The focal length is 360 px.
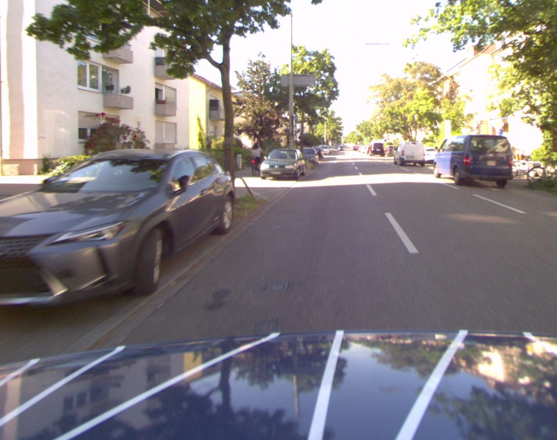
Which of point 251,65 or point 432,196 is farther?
point 251,65

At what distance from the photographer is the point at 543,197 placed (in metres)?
10.0

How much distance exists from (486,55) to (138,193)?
47567 millimetres

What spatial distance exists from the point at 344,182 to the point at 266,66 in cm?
2525

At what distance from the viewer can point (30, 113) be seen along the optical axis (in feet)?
57.9

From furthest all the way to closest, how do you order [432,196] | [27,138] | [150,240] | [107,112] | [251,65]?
[251,65]
[107,112]
[27,138]
[432,196]
[150,240]

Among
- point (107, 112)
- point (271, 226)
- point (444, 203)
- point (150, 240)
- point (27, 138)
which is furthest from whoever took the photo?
point (107, 112)

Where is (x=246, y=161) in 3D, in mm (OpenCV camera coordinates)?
(-2045, -4151, 25937)

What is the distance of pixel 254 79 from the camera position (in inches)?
1441

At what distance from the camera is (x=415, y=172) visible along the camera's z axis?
18674mm

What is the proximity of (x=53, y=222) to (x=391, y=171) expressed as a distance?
17.5 m

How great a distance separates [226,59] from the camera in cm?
860

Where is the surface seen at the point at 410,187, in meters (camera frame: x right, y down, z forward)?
(4.65, -1.06, 12.26)

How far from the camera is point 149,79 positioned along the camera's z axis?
26.2 metres

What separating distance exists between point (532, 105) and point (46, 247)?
3099 centimetres

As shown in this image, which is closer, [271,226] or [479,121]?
[271,226]

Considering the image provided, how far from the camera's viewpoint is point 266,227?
807 cm

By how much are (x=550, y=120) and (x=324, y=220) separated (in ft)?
85.5

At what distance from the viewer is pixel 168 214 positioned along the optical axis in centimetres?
469

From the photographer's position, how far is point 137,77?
2478 centimetres

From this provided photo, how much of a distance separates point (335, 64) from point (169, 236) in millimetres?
23084

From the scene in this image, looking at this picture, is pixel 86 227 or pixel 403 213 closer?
pixel 86 227

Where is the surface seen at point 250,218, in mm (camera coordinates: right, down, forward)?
(-580, -76, 8861)
